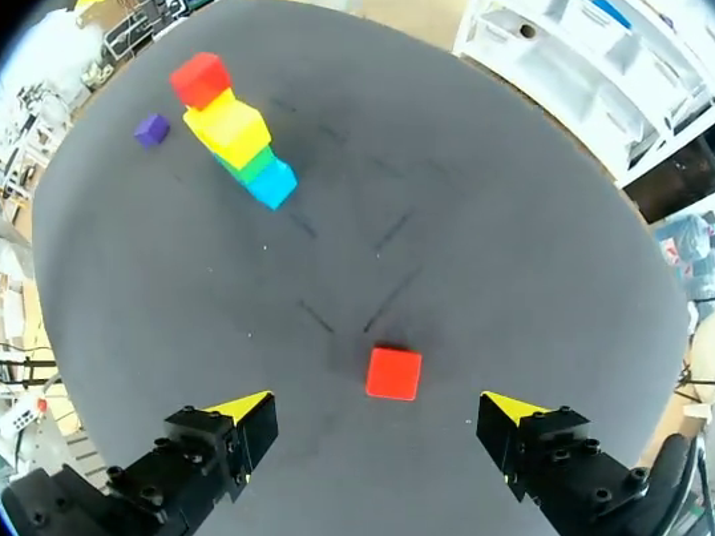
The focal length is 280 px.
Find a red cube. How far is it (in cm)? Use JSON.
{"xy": [395, 367], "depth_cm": 16.6}
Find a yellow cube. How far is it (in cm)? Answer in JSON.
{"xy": [229, 127], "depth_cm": 12.4}
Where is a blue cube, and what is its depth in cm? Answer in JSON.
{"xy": [274, 184], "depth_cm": 18.8}
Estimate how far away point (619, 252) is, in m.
0.23
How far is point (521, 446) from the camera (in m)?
0.07
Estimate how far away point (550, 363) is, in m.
0.20
